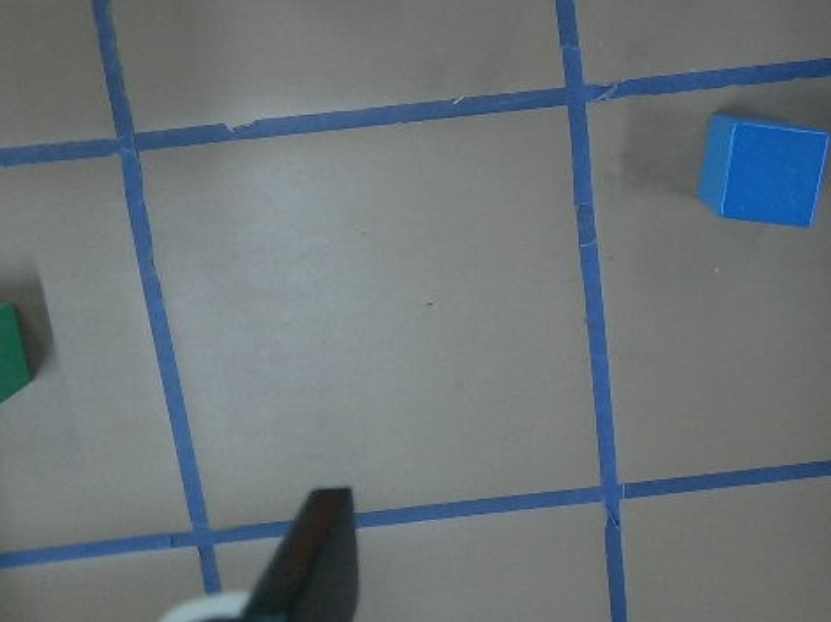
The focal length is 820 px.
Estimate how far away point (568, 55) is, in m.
0.444
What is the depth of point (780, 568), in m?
0.507
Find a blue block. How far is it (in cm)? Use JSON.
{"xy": [764, 170], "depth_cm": 41.0}
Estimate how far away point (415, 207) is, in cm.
45.7
